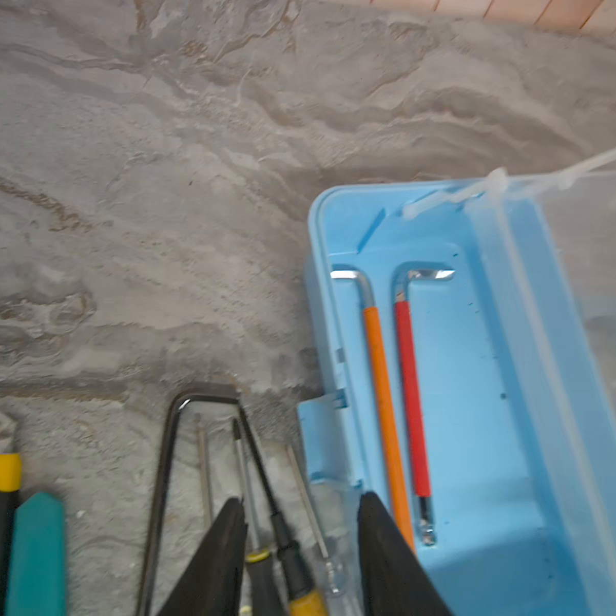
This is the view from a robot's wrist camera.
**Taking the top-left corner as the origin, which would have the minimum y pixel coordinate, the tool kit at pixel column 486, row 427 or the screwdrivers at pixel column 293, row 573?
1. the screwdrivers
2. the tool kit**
2. the tool kit

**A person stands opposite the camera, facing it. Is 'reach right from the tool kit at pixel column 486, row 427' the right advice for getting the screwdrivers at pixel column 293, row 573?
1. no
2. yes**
2. yes

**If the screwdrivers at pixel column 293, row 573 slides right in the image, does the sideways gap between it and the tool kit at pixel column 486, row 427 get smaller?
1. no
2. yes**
2. yes

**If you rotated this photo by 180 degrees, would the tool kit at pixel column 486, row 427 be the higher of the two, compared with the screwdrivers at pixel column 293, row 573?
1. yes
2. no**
2. no

